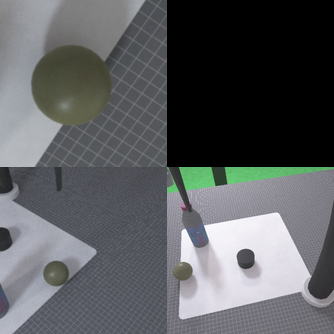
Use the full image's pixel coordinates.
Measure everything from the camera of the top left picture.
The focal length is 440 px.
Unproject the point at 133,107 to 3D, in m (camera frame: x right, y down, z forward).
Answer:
(0.039, 0.019, 0.353)

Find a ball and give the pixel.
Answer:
(71, 84)

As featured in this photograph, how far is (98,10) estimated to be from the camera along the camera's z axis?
1.082 feet

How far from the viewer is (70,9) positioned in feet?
1.072

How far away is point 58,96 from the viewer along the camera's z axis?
285 mm

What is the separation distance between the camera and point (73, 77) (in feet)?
0.931

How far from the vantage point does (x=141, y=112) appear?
0.355 metres

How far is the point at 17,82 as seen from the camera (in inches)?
13.20

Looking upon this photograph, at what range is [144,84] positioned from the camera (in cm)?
34.9

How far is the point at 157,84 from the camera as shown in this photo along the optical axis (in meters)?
0.351
